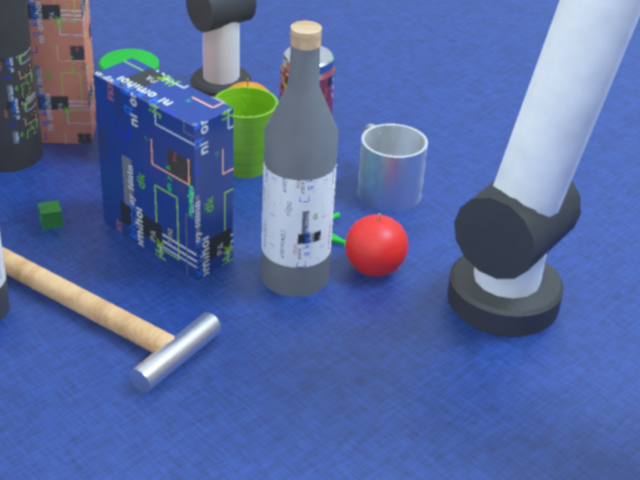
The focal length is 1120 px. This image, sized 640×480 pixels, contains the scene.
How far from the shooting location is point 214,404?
1.084 m

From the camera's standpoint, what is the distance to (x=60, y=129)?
4.763 feet

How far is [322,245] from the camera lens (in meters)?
1.201

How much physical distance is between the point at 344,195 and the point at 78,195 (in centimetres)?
32.7

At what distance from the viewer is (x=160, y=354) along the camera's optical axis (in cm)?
109.9

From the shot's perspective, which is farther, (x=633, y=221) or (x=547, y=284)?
(x=633, y=221)

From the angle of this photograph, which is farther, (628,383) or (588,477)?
(628,383)

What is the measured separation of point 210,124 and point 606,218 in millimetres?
527

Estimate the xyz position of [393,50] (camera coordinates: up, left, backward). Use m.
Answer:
(0.292, -0.114, -1.735)

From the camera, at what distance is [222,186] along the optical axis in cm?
120.4

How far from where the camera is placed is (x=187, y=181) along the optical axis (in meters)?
1.174

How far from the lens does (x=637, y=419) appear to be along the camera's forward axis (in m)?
1.098

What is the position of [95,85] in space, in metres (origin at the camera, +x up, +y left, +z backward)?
(0.169, 0.245, -1.216)

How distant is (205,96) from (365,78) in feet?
1.699

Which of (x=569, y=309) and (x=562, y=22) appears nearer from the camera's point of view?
(x=562, y=22)

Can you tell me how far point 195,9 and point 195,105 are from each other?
1.213 feet

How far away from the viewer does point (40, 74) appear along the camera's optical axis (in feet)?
4.610
